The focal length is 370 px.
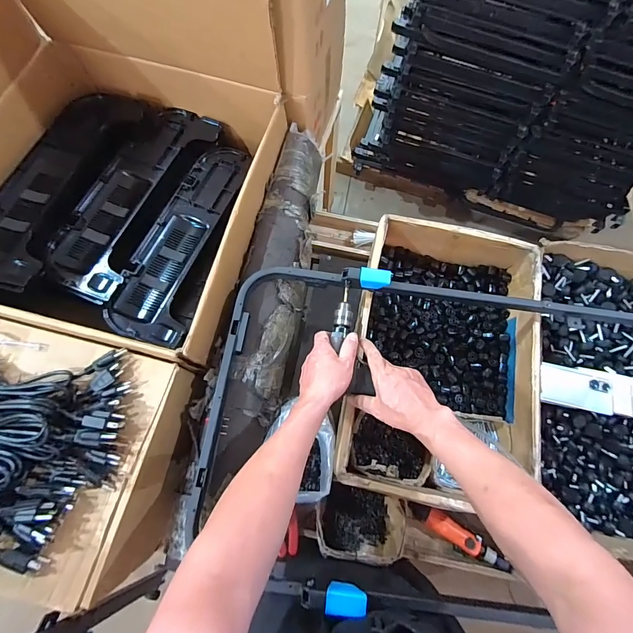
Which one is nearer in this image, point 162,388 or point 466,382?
point 162,388

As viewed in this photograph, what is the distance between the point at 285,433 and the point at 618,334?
0.796m

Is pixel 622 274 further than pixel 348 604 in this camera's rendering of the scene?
Yes

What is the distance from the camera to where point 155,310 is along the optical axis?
75.9 cm

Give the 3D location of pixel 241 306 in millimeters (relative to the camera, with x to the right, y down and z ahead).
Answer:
(-131, -23, 667)

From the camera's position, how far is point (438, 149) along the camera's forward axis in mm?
1608

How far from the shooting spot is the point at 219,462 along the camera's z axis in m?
0.635

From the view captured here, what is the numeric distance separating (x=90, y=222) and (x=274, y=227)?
39.2 centimetres

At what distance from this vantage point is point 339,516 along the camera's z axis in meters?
0.797

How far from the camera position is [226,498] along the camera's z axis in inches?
18.91

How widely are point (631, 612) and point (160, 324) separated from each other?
763 millimetres

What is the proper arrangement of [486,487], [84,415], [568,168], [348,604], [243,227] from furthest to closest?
[568,168] → [243,227] → [84,415] → [348,604] → [486,487]

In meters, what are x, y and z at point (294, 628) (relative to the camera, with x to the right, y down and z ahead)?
(-0.027, 0.419, 0.541)

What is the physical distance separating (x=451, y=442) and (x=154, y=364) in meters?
0.473

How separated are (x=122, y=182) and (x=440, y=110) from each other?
1585 millimetres

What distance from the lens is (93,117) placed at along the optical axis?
0.803 m

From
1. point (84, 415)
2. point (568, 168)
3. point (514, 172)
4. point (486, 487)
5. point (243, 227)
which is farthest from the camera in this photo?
point (568, 168)

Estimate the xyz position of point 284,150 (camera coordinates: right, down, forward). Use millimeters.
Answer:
(-69, -370, 790)

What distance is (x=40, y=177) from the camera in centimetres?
77.4

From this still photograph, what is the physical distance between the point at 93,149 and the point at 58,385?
522 millimetres

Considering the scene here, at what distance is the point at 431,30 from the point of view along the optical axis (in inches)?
41.29

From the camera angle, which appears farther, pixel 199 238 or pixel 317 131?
pixel 317 131

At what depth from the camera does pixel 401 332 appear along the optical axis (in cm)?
83.4
